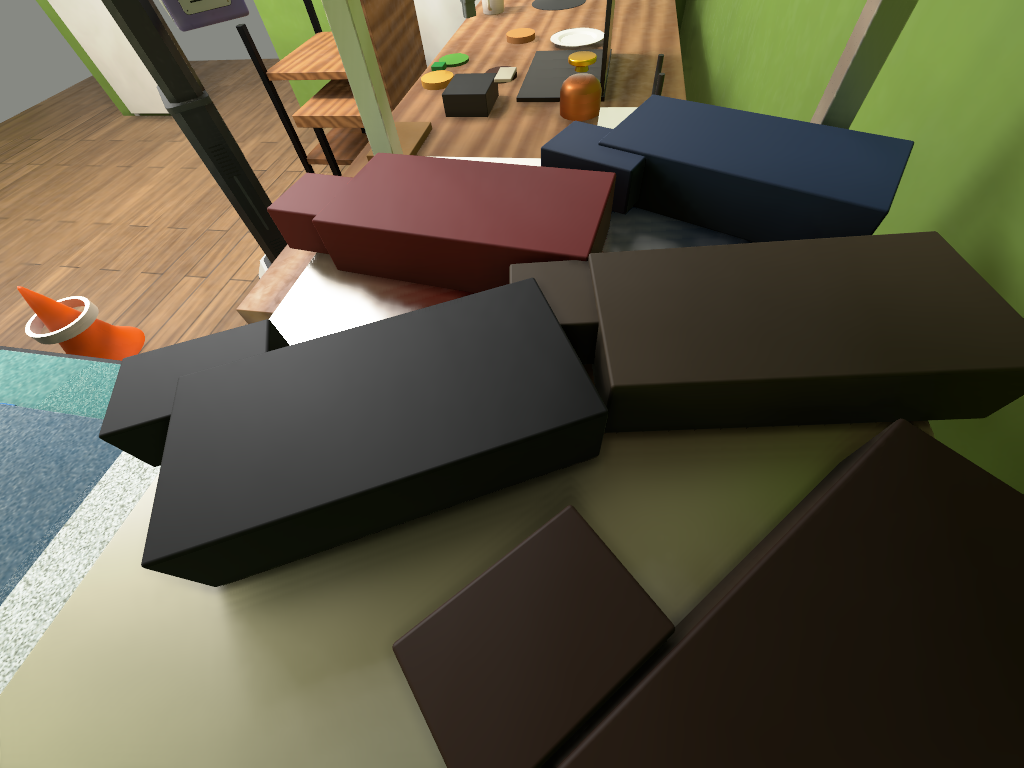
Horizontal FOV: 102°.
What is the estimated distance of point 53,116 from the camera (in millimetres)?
3477

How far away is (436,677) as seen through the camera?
148 mm

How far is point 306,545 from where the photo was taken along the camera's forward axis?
211mm

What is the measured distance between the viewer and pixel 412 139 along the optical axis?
1021 mm

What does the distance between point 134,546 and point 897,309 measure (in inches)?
17.60

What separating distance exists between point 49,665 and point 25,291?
2049 mm

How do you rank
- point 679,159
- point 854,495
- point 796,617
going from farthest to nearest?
point 679,159, point 854,495, point 796,617

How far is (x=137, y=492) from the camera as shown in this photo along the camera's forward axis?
72.5cm

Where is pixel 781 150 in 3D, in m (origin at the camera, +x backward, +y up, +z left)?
(-0.330, 0.187, -0.216)

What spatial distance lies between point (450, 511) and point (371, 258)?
21.9 centimetres

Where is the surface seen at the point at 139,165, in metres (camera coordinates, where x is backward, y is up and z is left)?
(-2.807, 1.488, 2.537)

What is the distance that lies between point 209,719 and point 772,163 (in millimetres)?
486

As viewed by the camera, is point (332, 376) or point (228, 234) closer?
point (332, 376)

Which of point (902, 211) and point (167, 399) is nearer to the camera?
point (167, 399)

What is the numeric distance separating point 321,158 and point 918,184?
2.45m

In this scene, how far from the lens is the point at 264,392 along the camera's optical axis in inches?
8.92

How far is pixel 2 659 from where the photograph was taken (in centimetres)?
58.8

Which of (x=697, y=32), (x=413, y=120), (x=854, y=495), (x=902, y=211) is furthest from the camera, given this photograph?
(x=697, y=32)

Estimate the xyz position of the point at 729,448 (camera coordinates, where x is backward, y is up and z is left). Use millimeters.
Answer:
(-241, -38, -127)

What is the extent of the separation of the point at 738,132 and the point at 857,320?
0.22 m

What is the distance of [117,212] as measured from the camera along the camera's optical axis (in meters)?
2.46

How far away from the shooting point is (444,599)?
0.21m
